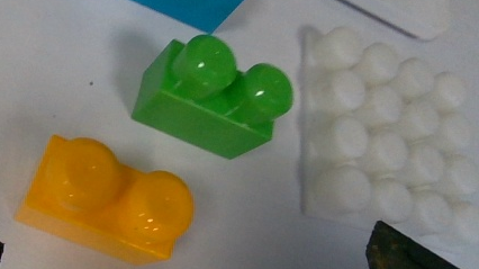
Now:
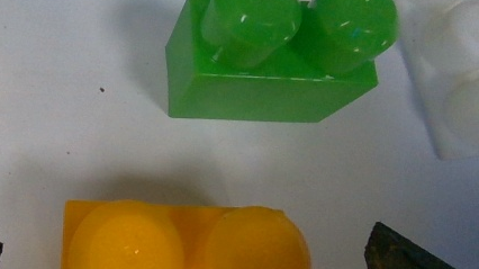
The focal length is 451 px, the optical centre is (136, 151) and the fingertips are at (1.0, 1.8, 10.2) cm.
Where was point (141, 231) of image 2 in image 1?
[100, 158]
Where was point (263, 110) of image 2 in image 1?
[195, 135]
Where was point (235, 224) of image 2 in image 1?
[155, 177]
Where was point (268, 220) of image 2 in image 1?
[174, 182]
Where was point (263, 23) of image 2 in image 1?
[211, 71]
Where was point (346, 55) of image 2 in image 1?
[256, 112]
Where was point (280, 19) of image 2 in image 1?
[222, 73]
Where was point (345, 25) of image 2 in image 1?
[260, 93]
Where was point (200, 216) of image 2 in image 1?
[134, 173]
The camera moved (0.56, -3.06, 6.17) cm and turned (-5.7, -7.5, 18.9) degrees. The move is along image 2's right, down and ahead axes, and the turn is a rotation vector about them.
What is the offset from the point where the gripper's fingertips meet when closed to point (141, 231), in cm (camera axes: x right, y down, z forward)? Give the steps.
In image 1: (100, 158)
Lens distortion: small
With the camera's turn undone = (100, 158) rotated by (5.7, 7.5, -18.9) degrees = (155, 115)
Disparity in y = 115 - 231 = -116 px
Pixels from centre = 115 - 151 = -36 px
Depth = (focal length * move down - pixels from centre * move ahead) / disparity = (451 * (-3.06) - (-36) * 6.17) / (-116) = (-1380.06 - (-222.12)) / (-116) = -1157.94 / (-116) = 10.0 cm
Right of the camera = (x - centre x) * depth / focal length = (141 - 136) * 10.0 / 451 = 0.1 cm
Down from the camera = (y - centre y) * depth / focal length = (231 - 151) * 10.0 / 451 = 1.8 cm
From the fingertips = (right, down, depth) - fingertips = (0.1, 1.8, 10.0) - (1.0, 1.8, 10.2) = (-0.9, 0.0, -0.2) cm
Is that point where the fingertips would close? yes
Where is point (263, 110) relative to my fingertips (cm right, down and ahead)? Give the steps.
In image 1: (195, 135)
Lens distortion: small
With the camera's turn undone = (195, 135) rotated by (5.7, 7.5, -18.9) degrees = (240, 61)
Disparity in y = 61 - 110 = -49 px
Pixels from centre = 61 - 151 = -90 px
Depth = (focal length * move down - pixels from centre * move ahead) / disparity = (451 * (-3.06) - (-90) * 6.17) / (-49) = (-1380.06 - (-555.3)) / (-49) = -824.76 / (-49) = 16.8 cm
Right of the camera = (x - centre x) * depth / focal length = (263 - 136) * 16.8 / 451 = 4.7 cm
Down from the camera = (y - centre y) * depth / focal length = (110 - 151) * 16.8 / 451 = -1.5 cm
From the fingertips = (right, down, depth) - fingertips = (4.7, -1.5, 16.8) - (1.0, 1.8, 10.2) = (3.7, -3.3, 6.6) cm
Is that point where the fingertips would close? no
